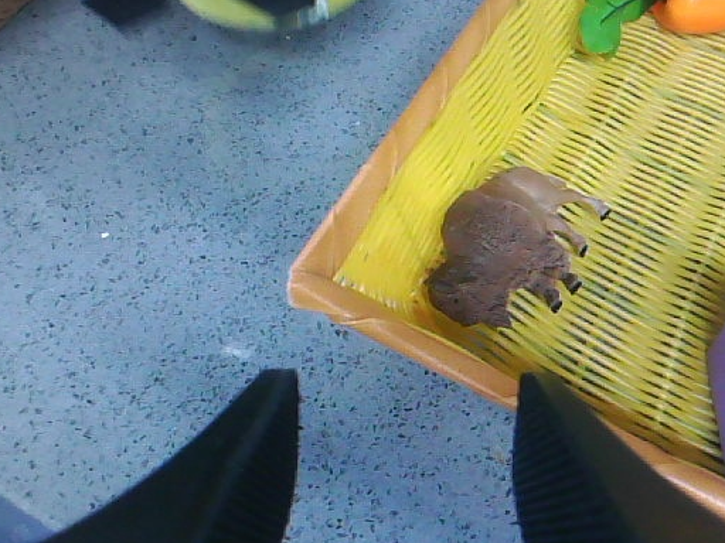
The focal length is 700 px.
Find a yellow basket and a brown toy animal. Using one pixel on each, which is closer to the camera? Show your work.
Yellow basket: at (686, 129), depth ≈ 36.4 cm
Brown toy animal: at (500, 228), depth ≈ 28.1 cm
Depths: 28.1 < 36.4
Answer: brown toy animal
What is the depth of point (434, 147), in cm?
27.6
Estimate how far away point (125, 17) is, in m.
0.207
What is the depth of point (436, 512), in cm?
26.8
